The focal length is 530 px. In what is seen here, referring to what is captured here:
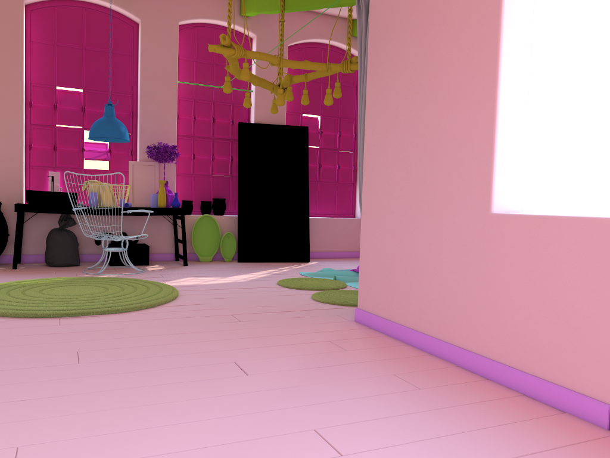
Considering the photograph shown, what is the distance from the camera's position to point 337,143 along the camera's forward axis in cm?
938

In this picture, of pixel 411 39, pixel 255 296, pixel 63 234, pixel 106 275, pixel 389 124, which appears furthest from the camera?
pixel 63 234

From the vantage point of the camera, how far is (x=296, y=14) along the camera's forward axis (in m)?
8.68

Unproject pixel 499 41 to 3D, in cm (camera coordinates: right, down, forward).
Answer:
(107, -107, 291)

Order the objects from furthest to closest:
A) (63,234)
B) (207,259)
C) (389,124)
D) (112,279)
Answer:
(207,259), (63,234), (112,279), (389,124)

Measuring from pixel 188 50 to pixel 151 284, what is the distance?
4360 millimetres

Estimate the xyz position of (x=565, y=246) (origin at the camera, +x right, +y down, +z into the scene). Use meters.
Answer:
(1.24, 0.05, 2.52)

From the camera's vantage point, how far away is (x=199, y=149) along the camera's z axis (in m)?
8.37

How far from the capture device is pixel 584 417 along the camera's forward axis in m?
2.41

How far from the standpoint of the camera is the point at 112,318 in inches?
162

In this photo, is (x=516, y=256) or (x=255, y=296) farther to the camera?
(x=255, y=296)

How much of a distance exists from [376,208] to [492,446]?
86.8 inches

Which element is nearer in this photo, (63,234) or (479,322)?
(479,322)

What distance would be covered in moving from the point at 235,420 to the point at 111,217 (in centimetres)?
607

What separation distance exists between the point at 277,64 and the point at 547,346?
3.95 meters

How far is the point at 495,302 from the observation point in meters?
2.92

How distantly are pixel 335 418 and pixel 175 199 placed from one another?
18.6ft

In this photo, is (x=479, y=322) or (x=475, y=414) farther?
(x=479, y=322)

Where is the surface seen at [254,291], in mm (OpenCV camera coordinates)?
(-529, 596, 5552)

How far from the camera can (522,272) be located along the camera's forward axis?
276 cm

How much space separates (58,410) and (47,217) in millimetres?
5702

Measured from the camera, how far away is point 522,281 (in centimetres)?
275

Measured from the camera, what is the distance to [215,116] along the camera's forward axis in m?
8.45
